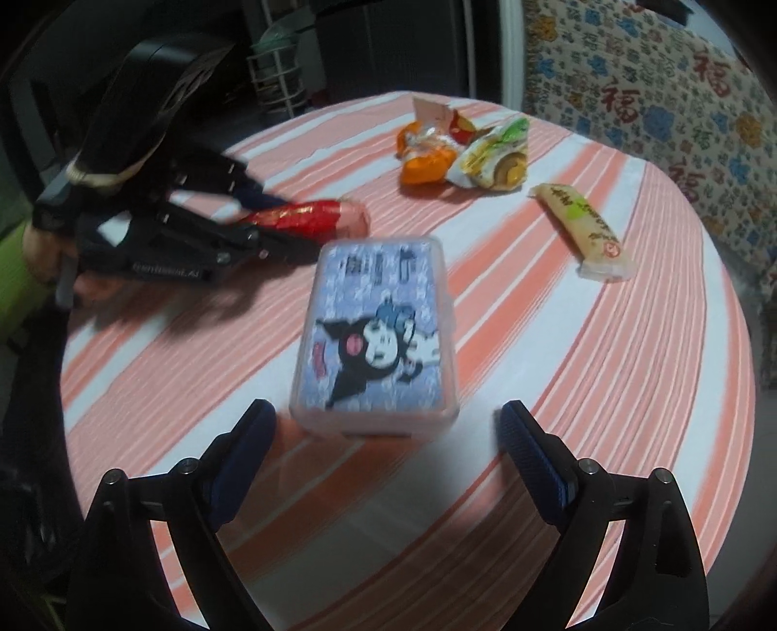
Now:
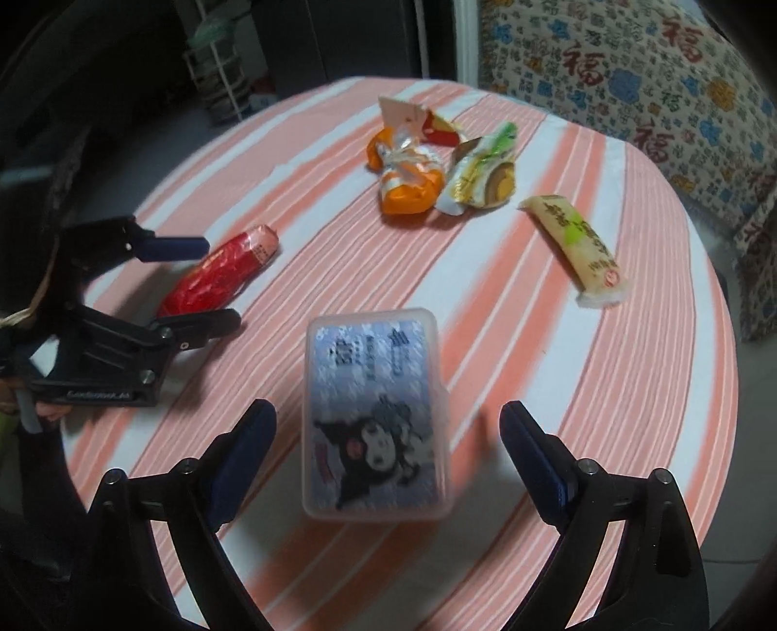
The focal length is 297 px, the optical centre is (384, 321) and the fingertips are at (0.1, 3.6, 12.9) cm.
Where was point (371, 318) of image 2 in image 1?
[383, 241]
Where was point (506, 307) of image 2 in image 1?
[505, 263]
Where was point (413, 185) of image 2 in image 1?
[426, 156]
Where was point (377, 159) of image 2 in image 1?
[403, 144]
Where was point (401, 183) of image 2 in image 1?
[417, 156]
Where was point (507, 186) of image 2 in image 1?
[517, 173]
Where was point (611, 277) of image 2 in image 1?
[611, 249]
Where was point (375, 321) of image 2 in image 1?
[386, 243]
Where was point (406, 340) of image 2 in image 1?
[414, 256]
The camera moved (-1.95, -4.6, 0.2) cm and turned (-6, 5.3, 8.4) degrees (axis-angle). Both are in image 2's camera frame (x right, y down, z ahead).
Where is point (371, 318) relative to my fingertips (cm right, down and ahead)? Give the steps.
Match in image 1: (383, 241)
Lens distortion: small
With the camera's turn undone = (383, 241) rotated by (6, -5.3, -8.4) degrees = (340, 209)
Parallax in y = 209 - 318 = -109 px
Pixels from centre = 209 - 321 = -112 px
Depth = (focal length × move down - pixels from centre × move ahead) / parallax = (297 × (-4.6) - (-112) × 0.2) / (-109) = (-1366.2 - (-22.4)) / (-109) = -1343.8 / (-109) = 12.3 cm
Right of the camera = (x - centre x) × depth / focal length = (371 - 384) × 12.3 / 297 = -0.5 cm
Down from the camera = (y - centre y) × depth / focal length = (318 - 321) × 12.3 / 297 = -0.1 cm
Offset = (right, down, depth) - fingertips = (-0.5, -0.1, 12.3) - (0.1, 3.6, 12.9) = (-0.6, -3.7, -0.6) cm
Between the fingers? no
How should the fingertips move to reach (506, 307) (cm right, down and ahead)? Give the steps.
Match in image 1: (505, 263)
Lens distortion: small
With the camera's turn undone = (505, 263) rotated by (6, -5.3, -8.4) degrees = (465, 217)
Parallax in y = 217 - 307 = -90 px
Pixels from centre = 217 - 321 = -104 px
Depth = (focal length × move down - pixels from centre × move ahead) / parallax = (297 × (-4.6) - (-104) × 0.2) / (-90) = (-1366.2 - (-20.8)) / (-90) = -1345.4 / (-90) = 14.9 cm
Right of the camera ≈ 6.5 cm
Down from the camera ≈ -0.7 cm
Offset = (right, down, depth) - fingertips = (6.5, -0.7, 14.9) - (0.1, 3.6, 12.9) = (6.4, -4.3, 2.0) cm
Between the fingers? no
